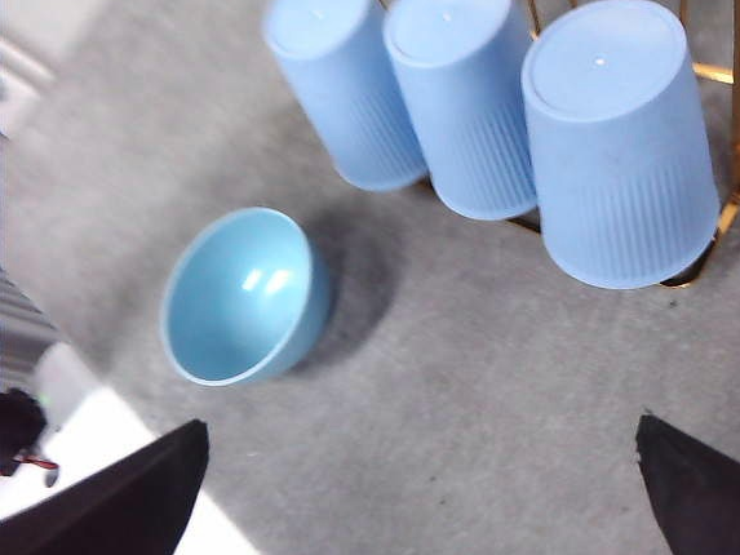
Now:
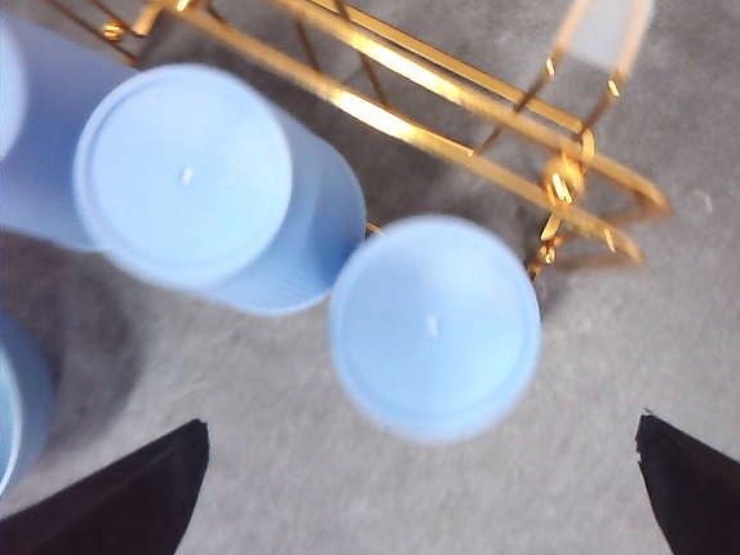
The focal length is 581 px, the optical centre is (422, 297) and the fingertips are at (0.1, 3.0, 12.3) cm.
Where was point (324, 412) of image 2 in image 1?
[529, 335]
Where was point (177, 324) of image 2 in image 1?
[421, 268]
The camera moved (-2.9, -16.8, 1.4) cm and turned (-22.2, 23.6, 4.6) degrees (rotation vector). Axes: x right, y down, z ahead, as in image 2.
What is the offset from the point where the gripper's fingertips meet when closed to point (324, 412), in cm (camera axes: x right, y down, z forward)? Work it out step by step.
Match in image 1: (529, 335)
Lens distortion: small
With the camera's turn undone = (529, 335) rotated by (22.2, -23.6, -4.6) degrees = (275, 100)
Disparity in y = 100 - 412 = -312 px
Pixels from centre = 100 - 297 = -197 px
Depth = (focal length × move down - pixels from centre × move ahead) / disparity = (581 × (-16.8) - (-197) × 1.4) / (-312) = (-9760.8 - (-275.8)) / (-312) = -9485 / (-312) = 30.4 cm
Right of the camera = (x - centre x) × depth / focal length = (324 - 422) × 30.4 / 581 = -5.1 cm
Down from the camera = (y - centre y) × depth / focal length = (412 - 297) × 30.4 / 581 = 6.0 cm
From the fingertips = (right, down, depth) - fingertips = (-5.1, 6.0, 30.4) - (0.1, 3.0, 12.3) = (-5.2, 3.0, 18.1) cm
Is that point where the fingertips would close? no
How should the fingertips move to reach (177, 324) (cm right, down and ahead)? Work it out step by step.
Match in image 1: (421, 268)
Lens distortion: small
With the camera's turn undone = (421, 268) rotated by (22.2, -23.6, -4.6) degrees = (136, 18)
Disparity in y = 18 - 324 = -306 px
Pixels from centre = 18 - 297 = -279 px
Depth = (focal length × move down - pixels from centre × move ahead) / disparity = (581 × (-16.8) - (-279) × 1.4) / (-306) = (-9760.8 - (-390.6)) / (-306) = -9370.2 / (-306) = 30.6 cm
Right of the camera = (x - centre x) × depth / focal length = (177 - 422) × 30.6 / 581 = -12.9 cm
Down from the camera = (y - centre y) × depth / focal length = (324 - 297) × 30.6 / 581 = 1.4 cm
From the fingertips = (right, down, depth) - fingertips = (-12.9, 1.4, 30.6) - (0.1, 3.0, 12.3) = (-13.0, -1.6, 18.3) cm
Is that point where the fingertips would close? no
